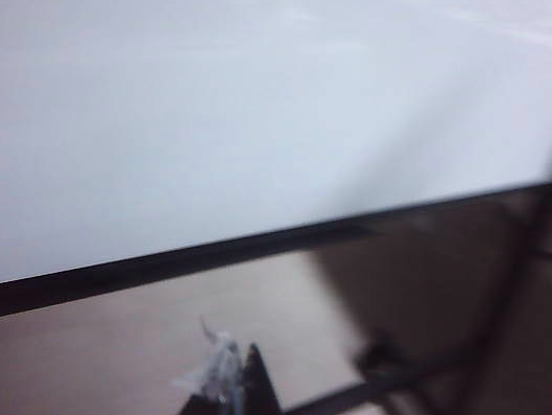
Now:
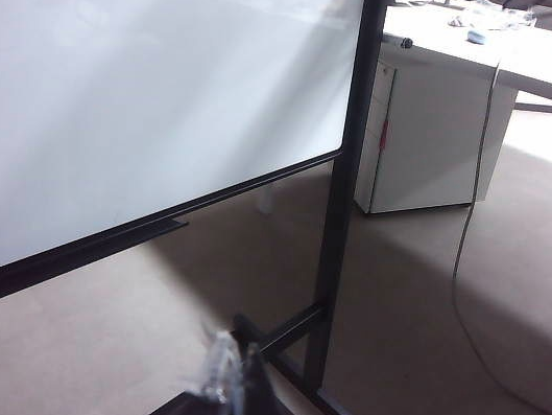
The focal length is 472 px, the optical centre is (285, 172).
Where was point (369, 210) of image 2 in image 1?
[550, 252]
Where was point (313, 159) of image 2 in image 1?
[523, 188]
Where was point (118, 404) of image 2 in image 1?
hidden
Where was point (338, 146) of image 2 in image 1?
out of view
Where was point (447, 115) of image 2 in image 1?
out of view
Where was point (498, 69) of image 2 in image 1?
out of view
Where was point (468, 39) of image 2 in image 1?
out of view
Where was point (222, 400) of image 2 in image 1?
on the gripper
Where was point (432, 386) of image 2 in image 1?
out of view
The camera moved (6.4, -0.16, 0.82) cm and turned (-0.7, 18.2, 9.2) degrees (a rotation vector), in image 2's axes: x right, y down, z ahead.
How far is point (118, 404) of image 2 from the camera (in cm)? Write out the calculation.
In image 1: hidden, so can't triangulate
Depth by eye ≈ 114.3 cm
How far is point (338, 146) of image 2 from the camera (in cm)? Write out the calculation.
In image 1: out of view, so can't triangulate
Depth by eye ≈ 76.0 cm
